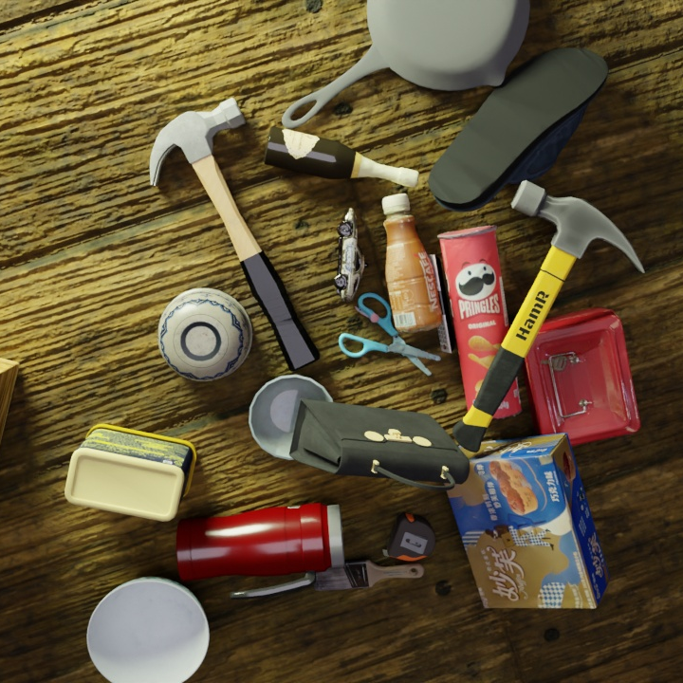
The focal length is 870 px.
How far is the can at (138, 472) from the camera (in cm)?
103.7
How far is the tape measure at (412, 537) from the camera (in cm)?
112.3
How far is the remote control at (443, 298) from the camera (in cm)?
108.7
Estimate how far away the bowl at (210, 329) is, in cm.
104.5
